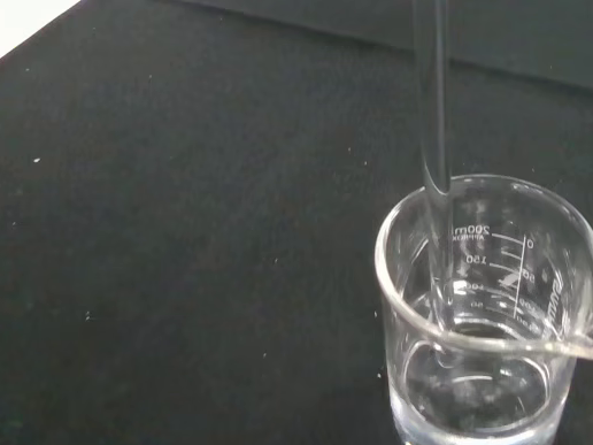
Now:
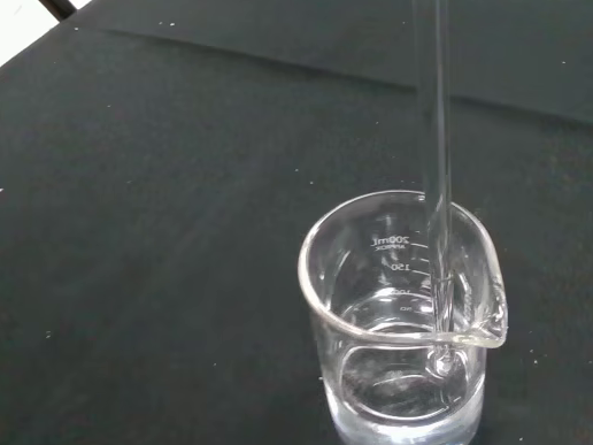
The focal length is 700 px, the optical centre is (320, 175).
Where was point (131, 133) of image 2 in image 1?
[173, 105]
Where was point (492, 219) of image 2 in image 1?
hidden
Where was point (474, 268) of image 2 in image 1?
[572, 266]
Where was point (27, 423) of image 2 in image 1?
[65, 410]
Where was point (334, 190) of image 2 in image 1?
[390, 172]
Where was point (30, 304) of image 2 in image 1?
[69, 282]
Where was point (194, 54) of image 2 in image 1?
[239, 24]
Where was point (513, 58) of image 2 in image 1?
[582, 35]
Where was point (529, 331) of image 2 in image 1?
out of view
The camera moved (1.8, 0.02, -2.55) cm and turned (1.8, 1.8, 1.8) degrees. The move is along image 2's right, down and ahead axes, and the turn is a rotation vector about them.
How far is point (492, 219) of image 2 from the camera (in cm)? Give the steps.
Match in image 1: hidden, so can't triangulate
Depth by eye ≈ 37.7 cm
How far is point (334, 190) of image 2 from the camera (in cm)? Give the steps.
Match in image 1: (390, 172)
Lens distortion: small
Without the rotation = (390, 172) rotated by (-1.8, -1.8, -1.8) degrees = (368, 192)
Disparity in x = 368 - 334 = 34 px
Pixels from centre = 368 - 320 = 48 px
Depth = (focal length · move right - pixels from centre · move ahead) / disparity = (700 · 1.8 - 48 · (-2.55)) / 34 = (1260 - (-122.4)) / 34 = 1382.4 / 34 = 40.7 cm
